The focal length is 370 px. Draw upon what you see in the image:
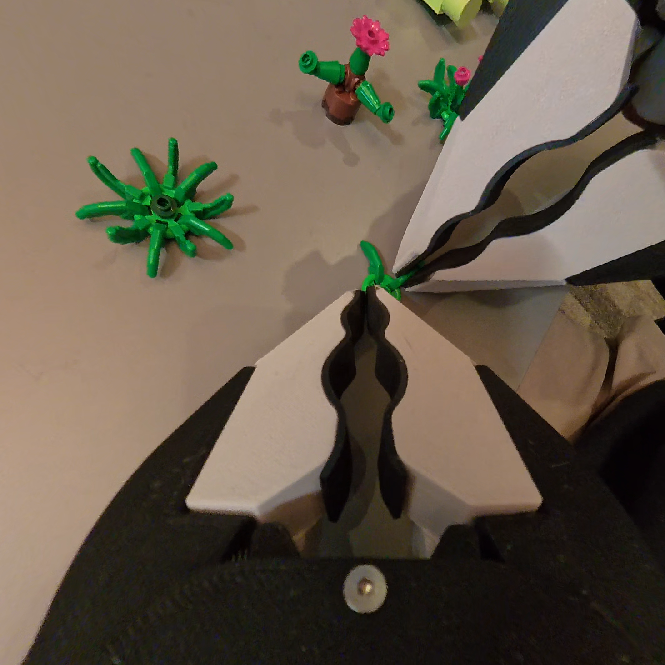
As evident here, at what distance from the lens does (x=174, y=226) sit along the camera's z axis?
0.425 ft

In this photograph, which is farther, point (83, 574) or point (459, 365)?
point (459, 365)

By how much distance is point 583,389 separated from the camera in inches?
9.23

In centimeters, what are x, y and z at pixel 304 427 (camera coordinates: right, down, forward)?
(-0.5, 2.1, 8.0)

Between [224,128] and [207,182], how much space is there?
0.03 m

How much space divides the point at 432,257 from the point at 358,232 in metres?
0.04

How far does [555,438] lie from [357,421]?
80 mm

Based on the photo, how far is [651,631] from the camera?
44 mm

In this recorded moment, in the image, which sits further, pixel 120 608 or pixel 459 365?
pixel 459 365

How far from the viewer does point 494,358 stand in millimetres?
168

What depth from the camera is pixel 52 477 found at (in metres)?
0.11

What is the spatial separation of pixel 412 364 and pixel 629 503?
0.14m

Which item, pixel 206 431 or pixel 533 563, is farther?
pixel 206 431

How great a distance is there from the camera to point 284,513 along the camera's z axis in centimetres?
6.6

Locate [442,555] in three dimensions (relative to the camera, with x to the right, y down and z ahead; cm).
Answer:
(1.8, 3.5, 5.5)

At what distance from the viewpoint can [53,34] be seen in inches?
5.39

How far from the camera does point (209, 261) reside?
137 mm
